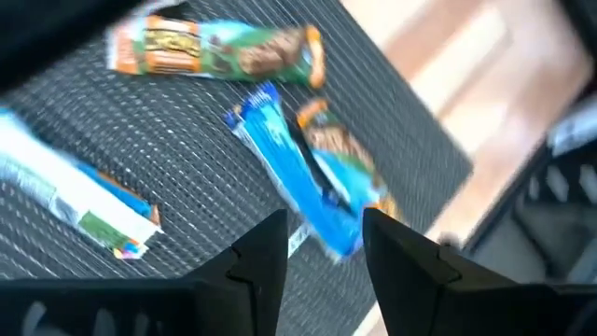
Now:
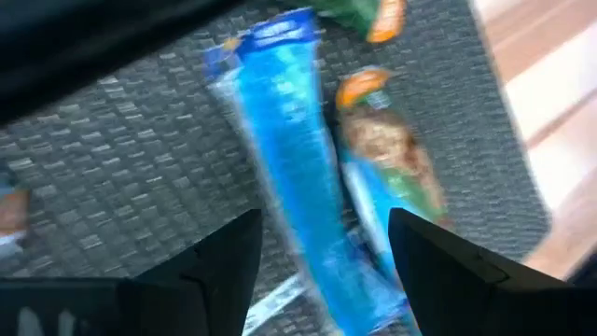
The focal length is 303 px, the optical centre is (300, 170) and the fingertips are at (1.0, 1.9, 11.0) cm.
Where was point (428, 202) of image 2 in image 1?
[364, 166]
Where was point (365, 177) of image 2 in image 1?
[325, 160]
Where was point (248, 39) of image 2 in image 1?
[245, 106]
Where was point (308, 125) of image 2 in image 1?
[286, 141]
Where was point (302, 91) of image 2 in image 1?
[278, 126]
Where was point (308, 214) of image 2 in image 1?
[298, 186]
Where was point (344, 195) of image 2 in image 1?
[317, 171]
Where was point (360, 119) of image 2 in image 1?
[314, 130]
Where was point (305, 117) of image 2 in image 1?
[283, 138]
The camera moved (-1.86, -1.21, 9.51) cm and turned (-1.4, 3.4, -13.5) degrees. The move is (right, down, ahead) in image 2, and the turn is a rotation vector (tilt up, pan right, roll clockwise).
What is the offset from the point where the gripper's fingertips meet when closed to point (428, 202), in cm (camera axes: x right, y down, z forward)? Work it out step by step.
In image 1: (364, 166)
Lens distortion: small
Corrected for the turn = (364, 166) rotated by (1.4, -3.4, 13.5) degrees = (346, 172)
Shift in x = 346 - 428 = -82 px
Pixels from centre = 346 - 300 = 46 px
Depth = (focal length * move right - pixels from centre * move ahead) / shift = (303 * (-1.86) - 46 * 9.51) / (-82) = (-563.58 - 437.46) / (-82) = -1001.04 / (-82) = 12.2 cm
Right of the camera = (x - centre x) * depth / focal length = (428 - 300) * 12.2 / 303 = 5.2 cm
Down from the camera = (y - centre y) * depth / focal length = (202 - 170) * 12.2 / 303 = 1.3 cm
From the fingertips = (right, down, depth) - fingertips = (5.2, 1.3, 12.2) - (1.0, 1.9, 11.0) = (4.2, -0.6, 1.2) cm
Between the fingers? maybe
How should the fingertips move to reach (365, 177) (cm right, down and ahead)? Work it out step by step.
In image 1: (325, 160)
Lens distortion: small
Corrected for the turn = (325, 160) rotated by (1.4, -3.4, 13.5) degrees = (310, 157)
Shift in x = 310 - 365 = -55 px
Pixels from centre = 310 - 300 = 10 px
Depth = (focal length * move right - pixels from centre * move ahead) / shift = (303 * (-1.86) - 10 * 9.51) / (-55) = (-563.58 - 95.1) / (-55) = -658.68 / (-55) = 12.0 cm
Right of the camera = (x - centre x) * depth / focal length = (365 - 300) * 12.0 / 303 = 2.6 cm
Down from the camera = (y - centre y) * depth / focal length = (177 - 170) * 12.0 / 303 = 0.3 cm
From the fingertips = (right, down, depth) - fingertips = (2.6, 0.3, 12.0) - (1.0, 1.9, 11.0) = (1.6, -1.6, 1.0) cm
Between the fingers? no
